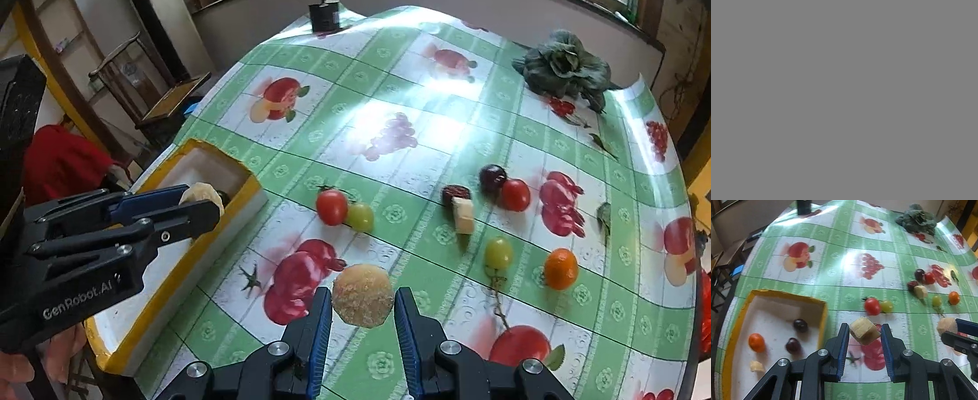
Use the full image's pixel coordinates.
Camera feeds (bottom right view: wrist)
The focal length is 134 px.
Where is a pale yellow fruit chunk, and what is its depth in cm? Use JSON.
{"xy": [864, 334], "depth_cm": 11.3}
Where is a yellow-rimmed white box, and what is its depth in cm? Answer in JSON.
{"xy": [823, 321], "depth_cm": 20.2}
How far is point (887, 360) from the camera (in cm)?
8.2
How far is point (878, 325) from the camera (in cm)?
25.2
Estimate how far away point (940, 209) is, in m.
1.08
